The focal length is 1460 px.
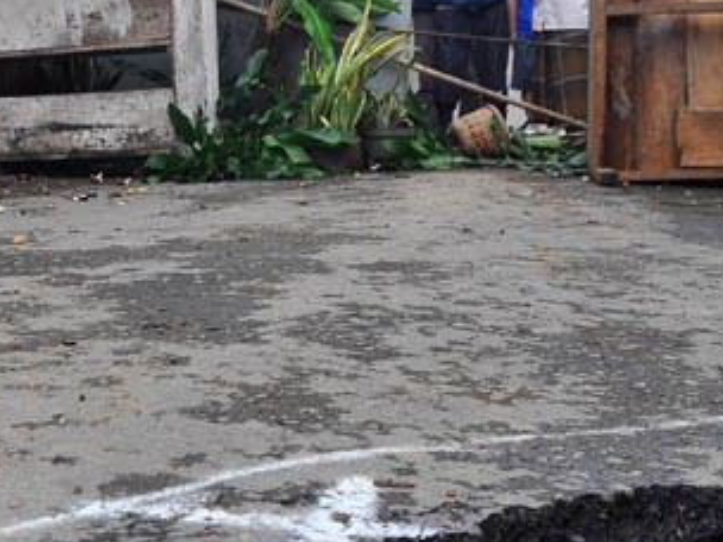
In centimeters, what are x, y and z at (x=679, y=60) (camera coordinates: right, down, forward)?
(130, -86, 606)

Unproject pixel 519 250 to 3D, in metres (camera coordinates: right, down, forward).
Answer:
(0.46, -0.06, 4.29)

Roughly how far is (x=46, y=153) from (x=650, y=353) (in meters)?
4.66

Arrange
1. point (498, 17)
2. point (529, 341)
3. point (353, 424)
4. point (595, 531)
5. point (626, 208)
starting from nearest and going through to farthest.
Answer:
point (595, 531), point (353, 424), point (529, 341), point (626, 208), point (498, 17)

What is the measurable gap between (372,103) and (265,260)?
3.59m

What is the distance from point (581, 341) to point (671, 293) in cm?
71

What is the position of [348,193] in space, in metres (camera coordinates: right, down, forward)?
(-0.05, -0.31, 6.02)

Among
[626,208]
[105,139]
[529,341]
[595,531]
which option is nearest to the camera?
[595,531]

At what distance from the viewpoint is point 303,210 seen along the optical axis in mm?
5431

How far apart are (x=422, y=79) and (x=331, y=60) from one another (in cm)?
119

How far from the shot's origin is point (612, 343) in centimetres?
296

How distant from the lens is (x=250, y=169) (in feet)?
22.8

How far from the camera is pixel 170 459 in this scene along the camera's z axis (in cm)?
204

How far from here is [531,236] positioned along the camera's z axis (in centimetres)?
462

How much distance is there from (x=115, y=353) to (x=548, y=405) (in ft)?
2.85

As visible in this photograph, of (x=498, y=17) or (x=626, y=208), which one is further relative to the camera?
(x=498, y=17)

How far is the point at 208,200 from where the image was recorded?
5.85 m

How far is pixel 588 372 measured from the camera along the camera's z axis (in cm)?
268

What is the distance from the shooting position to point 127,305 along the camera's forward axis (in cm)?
335

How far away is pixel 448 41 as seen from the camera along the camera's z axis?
8.92 meters

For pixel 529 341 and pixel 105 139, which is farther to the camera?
pixel 105 139

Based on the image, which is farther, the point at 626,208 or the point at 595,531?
the point at 626,208

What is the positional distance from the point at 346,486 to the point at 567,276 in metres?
2.02
